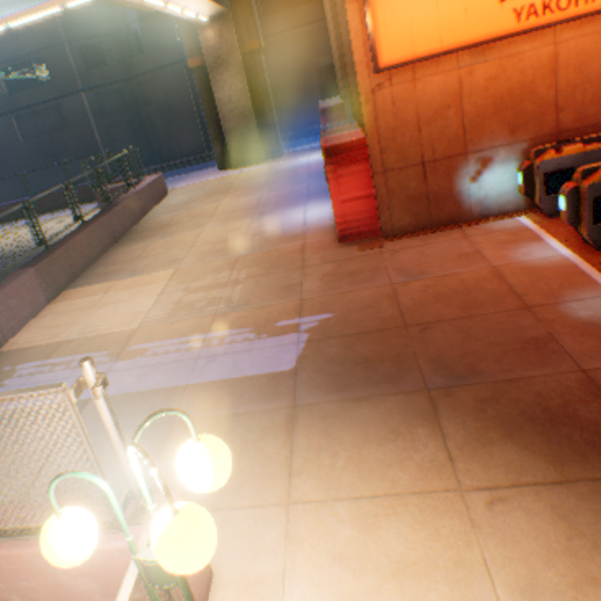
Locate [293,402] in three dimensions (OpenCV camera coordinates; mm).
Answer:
(-130, 1200, 6246)

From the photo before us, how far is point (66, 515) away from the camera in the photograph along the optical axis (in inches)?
98.3

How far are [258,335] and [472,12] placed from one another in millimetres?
6382

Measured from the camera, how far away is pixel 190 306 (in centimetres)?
963

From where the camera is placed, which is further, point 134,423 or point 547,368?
point 134,423

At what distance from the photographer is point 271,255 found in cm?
1133

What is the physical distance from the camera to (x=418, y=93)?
9706 mm

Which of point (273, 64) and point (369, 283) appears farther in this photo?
point (273, 64)

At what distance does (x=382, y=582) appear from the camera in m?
4.00

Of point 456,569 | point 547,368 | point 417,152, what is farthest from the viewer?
point 417,152

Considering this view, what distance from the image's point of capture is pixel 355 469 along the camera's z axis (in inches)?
200

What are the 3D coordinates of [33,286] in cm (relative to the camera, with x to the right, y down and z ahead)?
(-602, -32, 1098)

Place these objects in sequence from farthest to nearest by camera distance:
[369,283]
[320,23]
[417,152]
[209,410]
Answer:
1. [320,23]
2. [417,152]
3. [369,283]
4. [209,410]

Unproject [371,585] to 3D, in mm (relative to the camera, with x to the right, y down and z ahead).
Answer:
(487, 2089, 3986)

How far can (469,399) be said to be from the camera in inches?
227

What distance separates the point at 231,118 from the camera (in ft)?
73.9

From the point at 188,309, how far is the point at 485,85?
6.59m

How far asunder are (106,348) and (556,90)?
8949 millimetres

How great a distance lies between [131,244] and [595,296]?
1189 centimetres

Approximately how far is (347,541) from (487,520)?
1.10 m

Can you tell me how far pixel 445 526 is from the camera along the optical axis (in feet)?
14.3

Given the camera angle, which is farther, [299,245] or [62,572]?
[299,245]

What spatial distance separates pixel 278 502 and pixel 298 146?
25.7 m
